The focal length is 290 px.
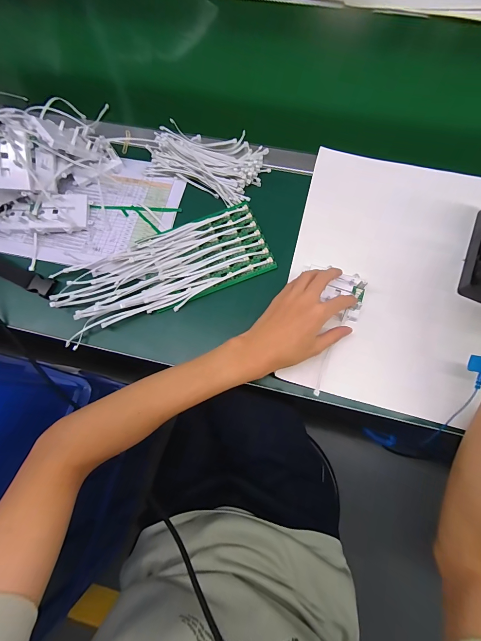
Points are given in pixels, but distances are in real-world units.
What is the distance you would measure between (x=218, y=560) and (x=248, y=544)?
0.148 ft

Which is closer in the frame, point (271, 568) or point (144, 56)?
point (271, 568)

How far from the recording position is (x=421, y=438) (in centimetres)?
59.7

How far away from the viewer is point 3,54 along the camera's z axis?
3.013 ft

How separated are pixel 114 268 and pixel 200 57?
31.87 inches

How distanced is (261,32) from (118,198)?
0.658m

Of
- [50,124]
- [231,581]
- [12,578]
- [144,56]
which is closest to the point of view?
[12,578]

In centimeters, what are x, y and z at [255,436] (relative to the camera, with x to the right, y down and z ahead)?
(2.3, 17.5, 44.4)

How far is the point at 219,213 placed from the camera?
439 millimetres

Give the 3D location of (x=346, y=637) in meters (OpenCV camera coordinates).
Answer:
(0.136, 0.406, 0.385)

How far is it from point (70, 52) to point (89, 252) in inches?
45.01

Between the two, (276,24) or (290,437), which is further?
(276,24)

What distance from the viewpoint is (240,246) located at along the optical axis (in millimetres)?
424

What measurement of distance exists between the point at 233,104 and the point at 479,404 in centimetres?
102.1

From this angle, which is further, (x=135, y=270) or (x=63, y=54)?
(x=63, y=54)

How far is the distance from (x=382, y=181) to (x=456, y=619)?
0.544 metres

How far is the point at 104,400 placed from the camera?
0.320m

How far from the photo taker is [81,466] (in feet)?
0.951

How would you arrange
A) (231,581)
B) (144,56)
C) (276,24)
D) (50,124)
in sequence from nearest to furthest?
(231,581), (50,124), (276,24), (144,56)

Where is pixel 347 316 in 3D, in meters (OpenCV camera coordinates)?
(0.145, -0.007, 0.386)

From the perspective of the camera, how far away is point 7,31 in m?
0.880

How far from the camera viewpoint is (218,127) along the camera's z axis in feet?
3.155

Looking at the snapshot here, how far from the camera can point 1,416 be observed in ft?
1.259
